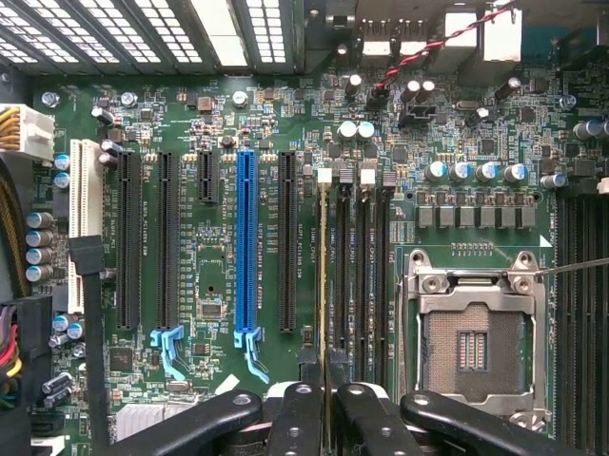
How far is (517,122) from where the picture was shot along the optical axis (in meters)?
0.195

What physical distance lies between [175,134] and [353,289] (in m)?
0.124

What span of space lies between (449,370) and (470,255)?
0.061 m

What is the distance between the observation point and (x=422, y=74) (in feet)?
0.639

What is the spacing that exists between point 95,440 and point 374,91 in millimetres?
226

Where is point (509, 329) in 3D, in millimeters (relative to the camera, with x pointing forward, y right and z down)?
(191, 106, 50)

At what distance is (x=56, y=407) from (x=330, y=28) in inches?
9.40

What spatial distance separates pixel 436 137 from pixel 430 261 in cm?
6.5

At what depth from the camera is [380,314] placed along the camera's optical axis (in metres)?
0.192

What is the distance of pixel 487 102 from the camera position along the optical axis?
0.196 metres

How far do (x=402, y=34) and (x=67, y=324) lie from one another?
0.726 ft

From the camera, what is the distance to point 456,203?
0.638 ft

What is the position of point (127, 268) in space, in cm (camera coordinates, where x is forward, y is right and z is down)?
(18.9, -8.9, 1.8)

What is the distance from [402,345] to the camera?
193mm

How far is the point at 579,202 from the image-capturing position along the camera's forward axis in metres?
0.192

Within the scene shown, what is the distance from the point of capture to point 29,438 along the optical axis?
173 millimetres

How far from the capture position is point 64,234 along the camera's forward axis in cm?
19.7

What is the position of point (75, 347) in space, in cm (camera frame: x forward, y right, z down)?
(19.4, -11.9, 6.0)
